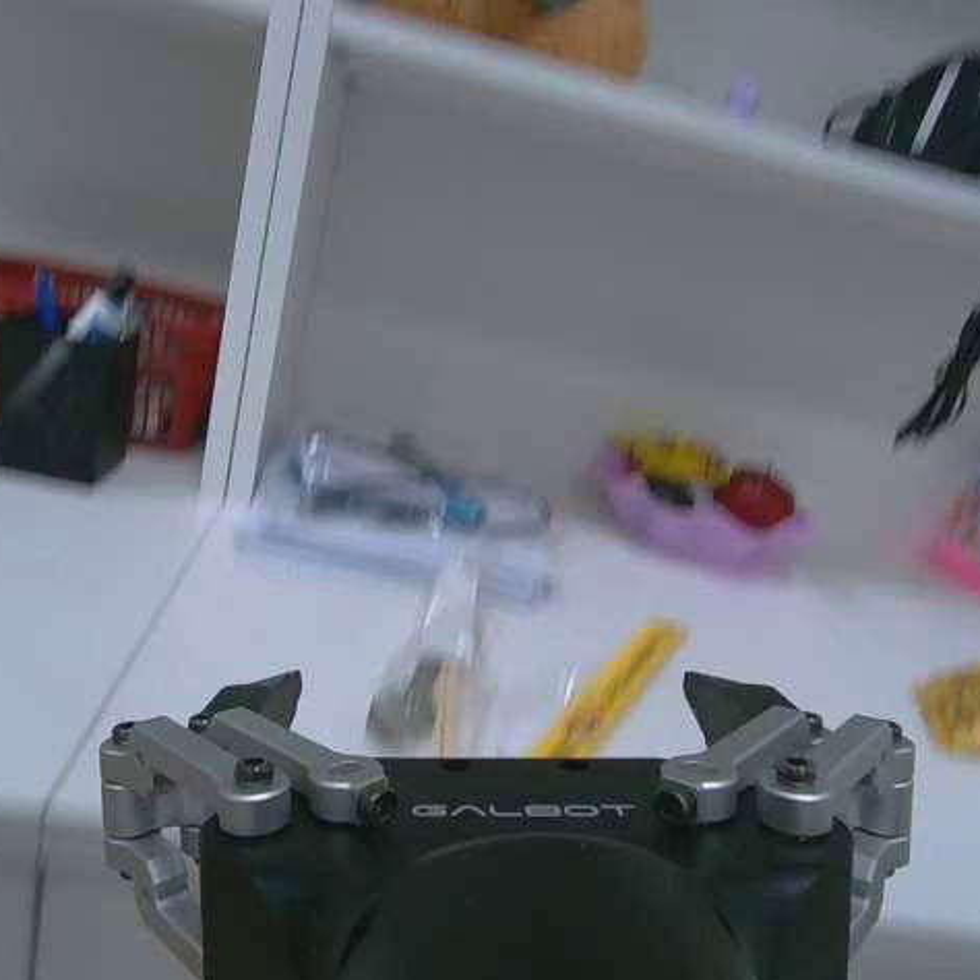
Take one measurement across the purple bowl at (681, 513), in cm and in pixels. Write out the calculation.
Physical span ≈ 18.8 cm
Endpoints: (602, 487), (796, 553)
Apparent span = sqrt((796 - 602)^2 + (553 - 487)^2) = 205 px
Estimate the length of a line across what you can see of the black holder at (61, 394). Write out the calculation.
Physical span ≈ 9.4 cm
Endpoints: (54, 475), (67, 342)
Apparent span = sqrt((67 - 54)^2 + (475 - 342)^2) = 134 px
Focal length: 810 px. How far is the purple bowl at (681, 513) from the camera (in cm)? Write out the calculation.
Depth = focal length * physical span / apparent span = 810 * 18.8 / 205 = 74.3 cm
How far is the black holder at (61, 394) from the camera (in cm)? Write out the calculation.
Depth = focal length * physical span / apparent span = 810 * 9.4 / 134 = 56.8 cm
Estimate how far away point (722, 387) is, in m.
0.85
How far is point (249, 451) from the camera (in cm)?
59.5
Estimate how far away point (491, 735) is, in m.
0.40
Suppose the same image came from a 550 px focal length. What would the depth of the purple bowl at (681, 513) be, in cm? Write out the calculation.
Depth = focal length * physical span / apparent span = 550 * 18.8 / 205 = 50.4 cm
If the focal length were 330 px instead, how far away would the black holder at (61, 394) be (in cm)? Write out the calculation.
Depth = focal length * physical span / apparent span = 330 * 9.4 / 134 = 23.1 cm
